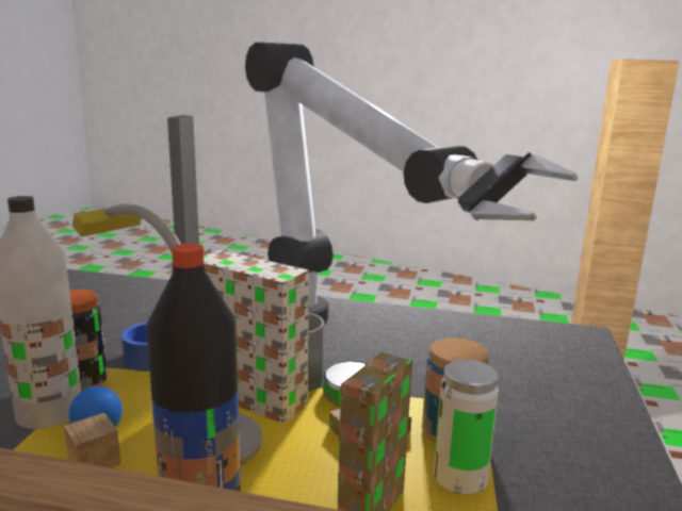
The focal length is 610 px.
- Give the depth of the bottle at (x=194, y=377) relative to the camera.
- 58.4 cm
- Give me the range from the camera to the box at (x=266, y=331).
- 82.3 cm
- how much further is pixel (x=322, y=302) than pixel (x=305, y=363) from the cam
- 32.2 cm
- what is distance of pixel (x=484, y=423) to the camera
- 68.8 cm
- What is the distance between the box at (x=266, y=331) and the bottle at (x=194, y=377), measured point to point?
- 24.2 cm
